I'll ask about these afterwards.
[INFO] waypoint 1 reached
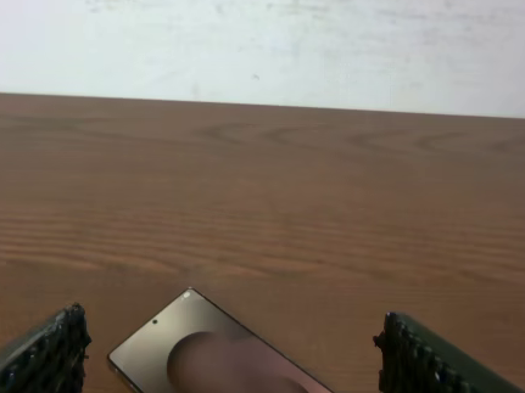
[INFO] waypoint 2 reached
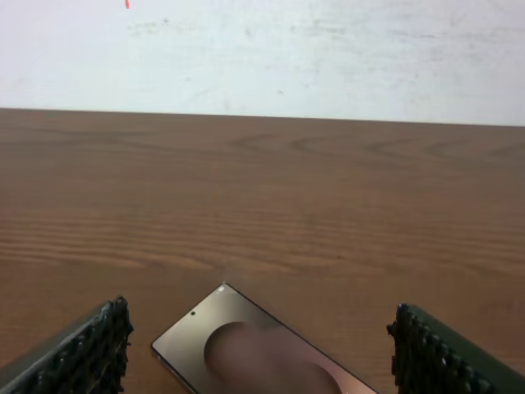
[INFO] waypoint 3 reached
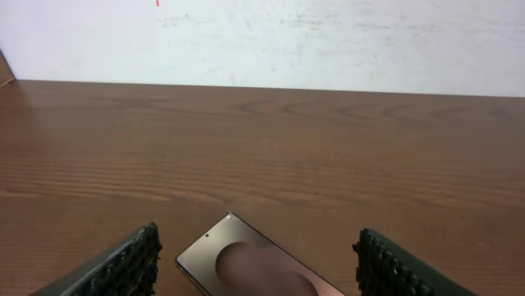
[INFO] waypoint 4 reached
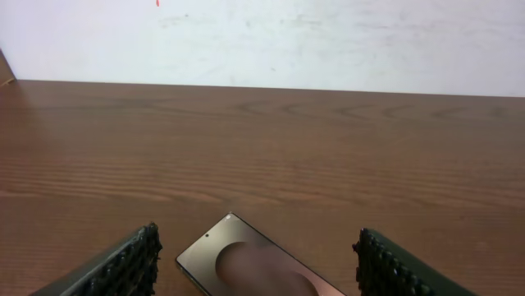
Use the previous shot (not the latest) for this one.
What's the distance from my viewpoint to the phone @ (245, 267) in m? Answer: Roughly 0.245m
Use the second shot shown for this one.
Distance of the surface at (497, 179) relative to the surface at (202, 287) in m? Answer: Roughly 0.412m
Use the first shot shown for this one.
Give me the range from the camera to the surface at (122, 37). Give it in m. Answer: Roughly 0.540m
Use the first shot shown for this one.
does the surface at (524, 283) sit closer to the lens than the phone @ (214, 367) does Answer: No
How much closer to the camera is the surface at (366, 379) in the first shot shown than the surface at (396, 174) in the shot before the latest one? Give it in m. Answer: 0.120m
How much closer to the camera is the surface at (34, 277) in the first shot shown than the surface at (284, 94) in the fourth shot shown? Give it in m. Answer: 0.282m
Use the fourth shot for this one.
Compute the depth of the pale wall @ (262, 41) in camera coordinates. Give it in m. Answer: Roughly 0.550m
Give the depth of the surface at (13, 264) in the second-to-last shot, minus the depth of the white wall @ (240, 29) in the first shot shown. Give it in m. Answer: -0.298m
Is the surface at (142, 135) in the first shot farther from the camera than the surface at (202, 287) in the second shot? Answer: Yes
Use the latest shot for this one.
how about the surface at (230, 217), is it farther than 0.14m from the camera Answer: Yes
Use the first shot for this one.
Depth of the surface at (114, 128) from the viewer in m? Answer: Roughly 0.508m
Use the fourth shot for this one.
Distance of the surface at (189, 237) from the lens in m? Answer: Roughly 0.278m
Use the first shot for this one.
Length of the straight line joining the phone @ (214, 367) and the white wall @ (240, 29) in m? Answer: Roughly 0.449m
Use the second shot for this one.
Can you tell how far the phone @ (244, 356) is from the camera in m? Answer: Roughly 0.245m
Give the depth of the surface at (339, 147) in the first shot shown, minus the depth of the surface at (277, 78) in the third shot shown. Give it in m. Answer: -0.079m
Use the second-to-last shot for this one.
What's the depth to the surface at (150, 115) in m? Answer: Roughly 0.486m
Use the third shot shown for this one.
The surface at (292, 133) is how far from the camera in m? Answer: Roughly 0.454m
